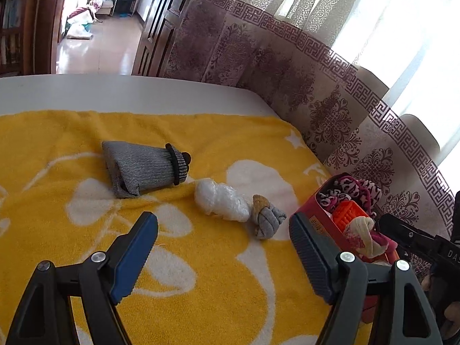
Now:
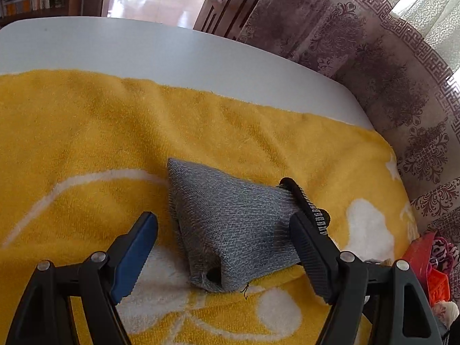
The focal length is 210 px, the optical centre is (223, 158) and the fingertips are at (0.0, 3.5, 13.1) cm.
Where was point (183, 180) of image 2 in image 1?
[109, 148]
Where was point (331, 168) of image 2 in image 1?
[213, 142]
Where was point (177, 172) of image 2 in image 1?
[106, 146]
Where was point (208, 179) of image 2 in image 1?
[121, 146]
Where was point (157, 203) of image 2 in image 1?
[99, 165]
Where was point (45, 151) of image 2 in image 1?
[40, 150]
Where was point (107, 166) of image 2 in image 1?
[74, 152]
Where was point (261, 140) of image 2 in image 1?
[159, 132]
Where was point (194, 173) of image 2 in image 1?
[114, 145]
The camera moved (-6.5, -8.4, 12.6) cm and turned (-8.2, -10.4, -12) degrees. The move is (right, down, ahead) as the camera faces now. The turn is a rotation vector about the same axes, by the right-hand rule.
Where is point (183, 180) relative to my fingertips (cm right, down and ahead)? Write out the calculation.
Same point in image 1: (109, 148)
Lens distortion: too large to triangulate
Estimated depth ≈ 11.3 cm
Right of the camera = (x - centre x) * depth / focal length = (183 - 223) * 11.3 / 210 = -2.2 cm
Down from the camera = (y - centre y) * depth / focal length = (180 - 158) * 11.3 / 210 = 1.2 cm
Offset = (right, down, depth) - fingertips = (-2.2, 1.2, 11.3) - (0.0, 3.5, 13.1) = (-2.2, -2.3, -1.8) cm
Would the fingertips close on that exact spot? no
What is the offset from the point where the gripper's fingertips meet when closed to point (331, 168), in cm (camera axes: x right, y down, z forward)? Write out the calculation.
Same point in image 1: (213, 142)
Lens distortion: too large to triangulate
Estimated depth ≈ 21.3 cm
Right of the camera ≈ 12.2 cm
Down from the camera ≈ 1.1 cm
Offset = (right, down, depth) - fingertips = (12.2, 1.1, 21.3) - (0.0, 3.5, 13.1) = (12.2, -2.4, 8.2) cm
Would the fingertips close on that exact spot? no
